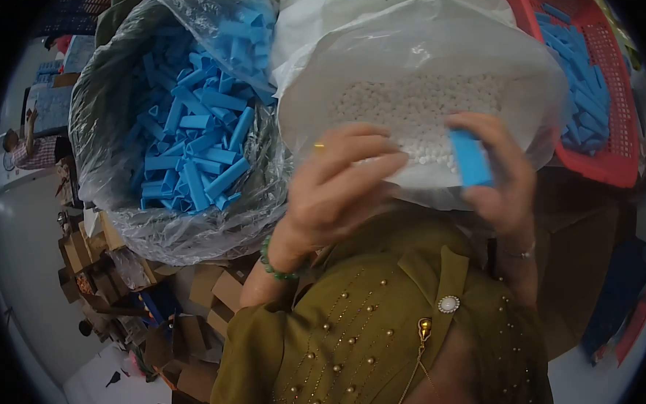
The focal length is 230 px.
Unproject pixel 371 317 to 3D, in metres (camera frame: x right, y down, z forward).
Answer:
(0.043, 0.103, 0.179)

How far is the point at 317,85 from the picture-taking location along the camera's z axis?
254 millimetres

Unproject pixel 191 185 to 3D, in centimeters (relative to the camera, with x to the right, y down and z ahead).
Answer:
(-23.6, -3.1, 35.4)

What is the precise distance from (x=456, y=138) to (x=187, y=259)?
1.623ft

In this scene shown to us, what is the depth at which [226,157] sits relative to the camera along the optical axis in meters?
0.369

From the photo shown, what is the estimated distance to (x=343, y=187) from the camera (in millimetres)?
153

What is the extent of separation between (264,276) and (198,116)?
1.001 feet

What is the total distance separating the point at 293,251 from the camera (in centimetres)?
22.2

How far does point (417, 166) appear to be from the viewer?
298 mm

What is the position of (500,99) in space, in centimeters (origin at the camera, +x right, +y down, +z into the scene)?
(26.0, -15.6, 22.9)

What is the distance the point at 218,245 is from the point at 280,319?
0.259 m

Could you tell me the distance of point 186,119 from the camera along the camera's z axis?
1.151 feet

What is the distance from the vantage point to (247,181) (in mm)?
387

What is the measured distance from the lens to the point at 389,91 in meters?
0.296

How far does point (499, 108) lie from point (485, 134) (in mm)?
187

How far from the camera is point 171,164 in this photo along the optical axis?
368 mm
